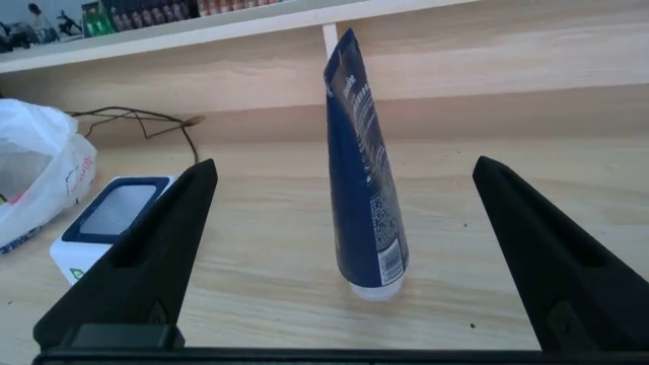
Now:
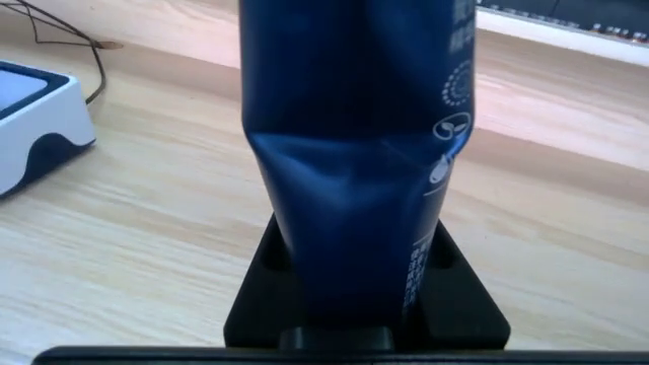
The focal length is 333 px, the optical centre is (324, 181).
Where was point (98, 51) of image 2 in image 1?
[187, 129]
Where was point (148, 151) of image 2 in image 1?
[240, 216]
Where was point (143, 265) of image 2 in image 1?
[254, 329]
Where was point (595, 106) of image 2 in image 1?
out of view
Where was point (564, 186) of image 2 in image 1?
out of view
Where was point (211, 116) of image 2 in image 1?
[284, 165]
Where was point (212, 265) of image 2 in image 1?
[309, 319]
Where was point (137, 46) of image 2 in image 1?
[214, 113]
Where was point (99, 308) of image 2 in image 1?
out of view
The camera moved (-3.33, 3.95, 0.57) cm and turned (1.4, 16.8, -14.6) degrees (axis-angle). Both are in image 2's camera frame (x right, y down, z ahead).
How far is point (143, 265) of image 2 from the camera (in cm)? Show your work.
Same point in image 1: (254, 329)
Lens distortion: small
With the camera's turn undone = (254, 329) rotated by (-1.4, -16.8, 14.6) degrees = (97, 320)
Shift in y = 320 − 265 = 55 px
Pixels from centre = 320 − 181 = 139 px
Depth = (focal length × move down − pixels from centre × move ahead) ÷ shift = (333 × 3.95 − 139 × 0.57) ÷ 55 = (1315.35 − 79.23) ÷ 55 = 1236.12 ÷ 55 = 22.5 cm
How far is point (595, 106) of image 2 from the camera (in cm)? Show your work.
Same point in image 1: out of view, so can't triangulate
Estimated depth ≈ 45.6 cm
